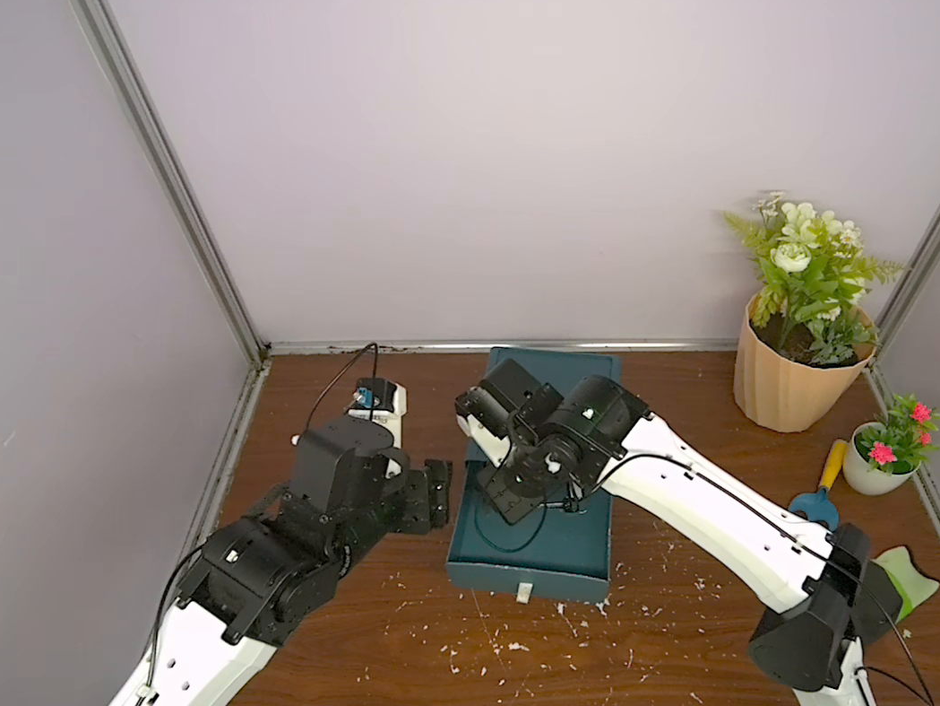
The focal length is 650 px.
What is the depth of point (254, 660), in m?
0.441
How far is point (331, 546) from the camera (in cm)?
48.6
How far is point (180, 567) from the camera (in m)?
0.452
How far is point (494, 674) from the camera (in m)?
0.858
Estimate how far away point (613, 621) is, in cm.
89.7
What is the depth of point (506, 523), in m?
0.683
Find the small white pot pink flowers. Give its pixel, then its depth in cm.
(877, 462), 93.2 cm
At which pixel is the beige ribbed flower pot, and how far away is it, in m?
(777, 393), 1.020 m
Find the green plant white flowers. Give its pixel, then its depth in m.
(815, 267), 0.914 m
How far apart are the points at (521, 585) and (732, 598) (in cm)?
35.3
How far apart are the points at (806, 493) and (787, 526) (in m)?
0.571
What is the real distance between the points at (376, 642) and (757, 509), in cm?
59.0
